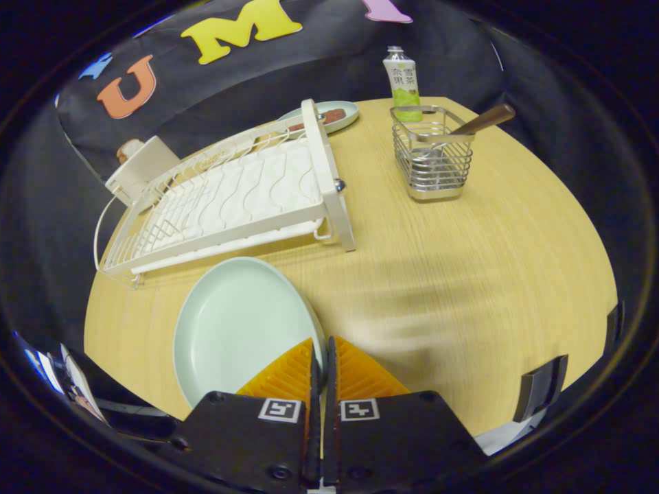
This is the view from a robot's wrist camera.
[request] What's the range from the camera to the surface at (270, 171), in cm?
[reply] Approximately 34.0 centimeters.
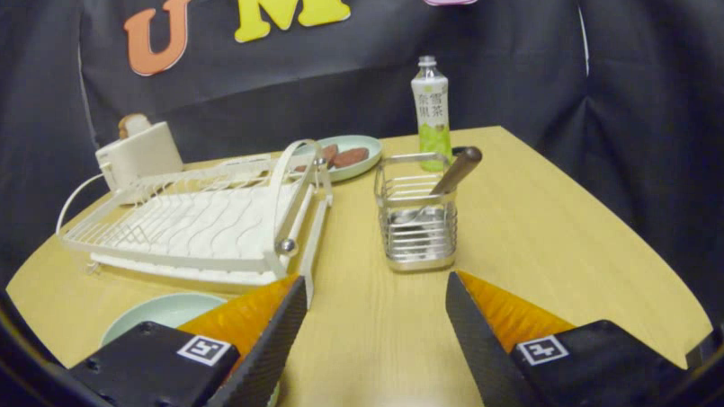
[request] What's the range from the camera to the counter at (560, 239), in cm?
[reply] Approximately 25.5 centimeters.
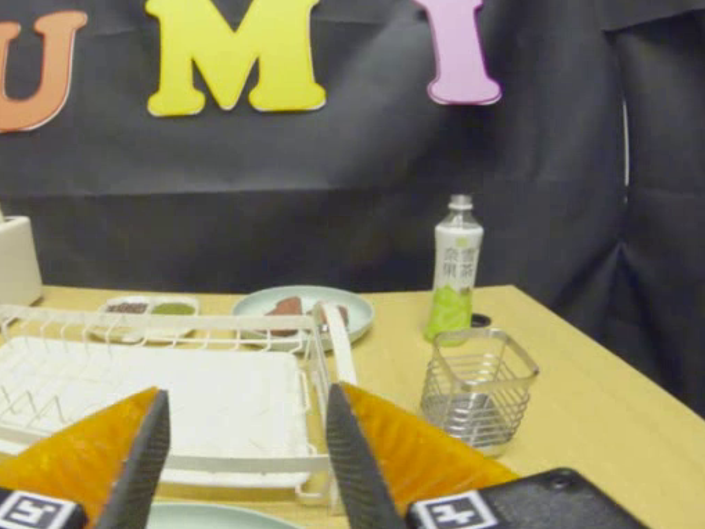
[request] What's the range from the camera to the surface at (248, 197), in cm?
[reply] Approximately 79.4 centimeters.
